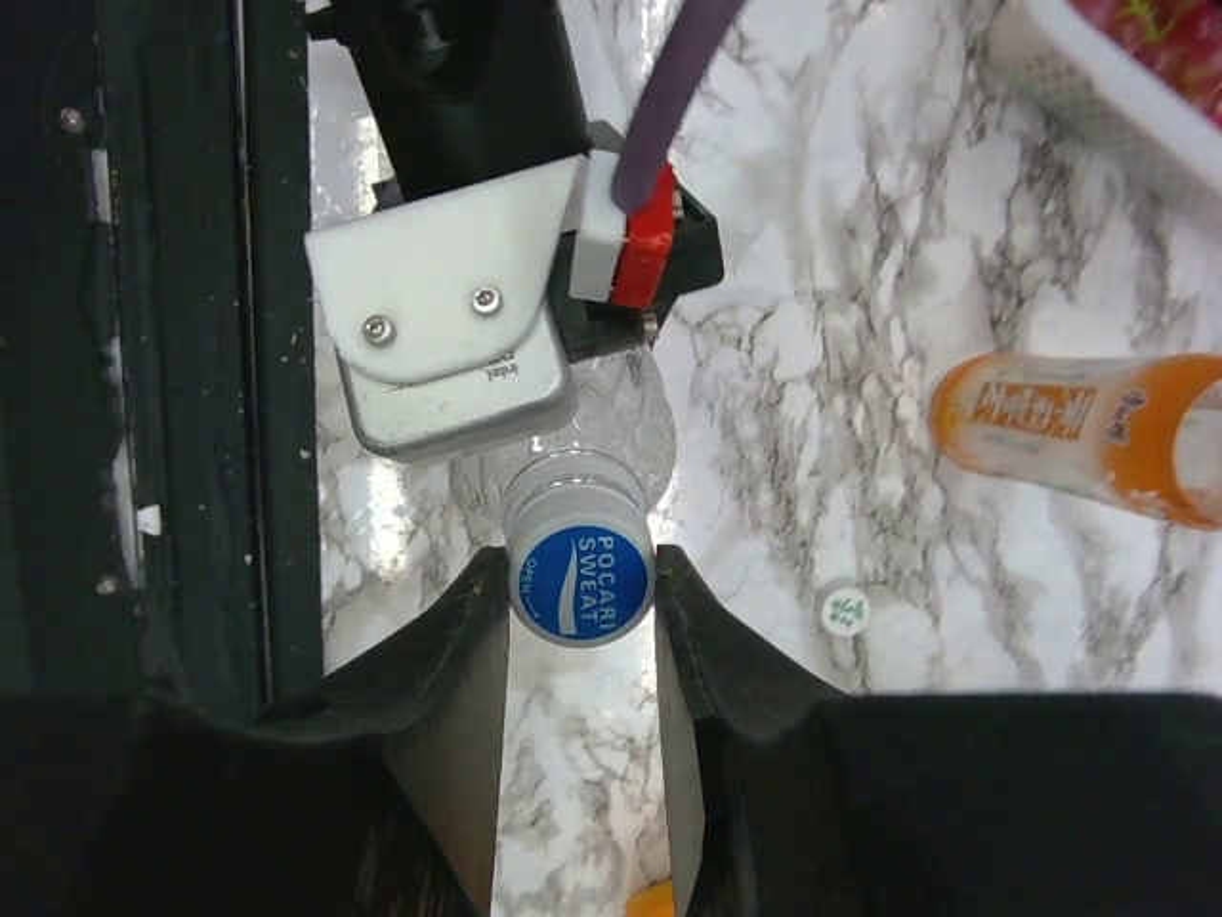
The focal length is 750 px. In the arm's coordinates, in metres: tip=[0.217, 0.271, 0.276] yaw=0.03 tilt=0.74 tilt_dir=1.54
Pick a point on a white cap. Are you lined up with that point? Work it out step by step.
White cap: pixel (579, 543)
Spot straight below the gripper: (576, 436)
Offset right in the picture ≈ -0.002 m
Offset up in the picture ≈ 0.006 m, after correcting for the viewing angle (in raw pixels, the point is below the landing spot)
Picture right, in the arm's axes = (cos(yaw), sin(yaw)) = (cos(0.03), sin(0.03)) = (1.000, 0.030)
Picture up, in the arm's axes = (-sin(yaw), cos(yaw)) = (-0.030, 1.000)
Move = offset right * picture right + offset up * picture up = -0.002 * (1.000, 0.030) + 0.006 * (-0.030, 1.000) = (-0.002, 0.006) m
Target = tip + move = (0.217, 0.271) + (-0.002, 0.006) = (0.215, 0.277) m
Distance to move = sqrt((-0.002)^2 + 0.006^2) = 0.006 m
Lined up (within 0.02 m)? 0.006 < 0.02, so yes
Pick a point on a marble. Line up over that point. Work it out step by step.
Marble: pixel (913, 228)
Spot straight below the gripper: (576, 436)
Offset right in the picture ≈ 0.185 m
Offset up in the picture ≈ 0.110 m
Picture right, in the arm's axes = (cos(yaw), sin(yaw)) = (cos(0.03), sin(0.03)) = (1.000, 0.030)
Picture up, in the arm's axes = (-sin(yaw), cos(yaw)) = (-0.030, 1.000)
Move = offset right * picture right + offset up * picture up = 0.185 * (1.000, 0.030) + 0.110 * (-0.030, 1.000) = (0.182, 0.116) m
Target = tip + move = (0.217, 0.271) + (0.182, 0.116) = (0.399, 0.387) m
Distance to move = sqrt(0.182^2 + 0.116^2) = 0.216 m
Lined up before the move (within 0.02 m)? 0.216 >= 0.02, so no
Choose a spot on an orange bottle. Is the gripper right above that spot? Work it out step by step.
Orange bottle: pixel (1114, 430)
Spot straight below the gripper: (576, 436)
Offset right in the picture ≈ 0.193 m
Offset up in the picture ≈ 0.012 m
Picture right, in the arm's axes = (cos(yaw), sin(yaw)) = (cos(0.03), sin(0.03)) = (1.000, 0.030)
Picture up, in the arm's axes = (-sin(yaw), cos(yaw)) = (-0.030, 1.000)
Move = offset right * picture right + offset up * picture up = 0.193 * (1.000, 0.030) + 0.012 * (-0.030, 1.000) = (0.193, 0.018) m
Target = tip + move = (0.217, 0.271) + (0.193, 0.018) = (0.410, 0.289) m
Distance to move = sqrt(0.193^2 + 0.018^2) = 0.194 m
Lined up (within 0.02 m)? 0.194 >= 0.02, so no
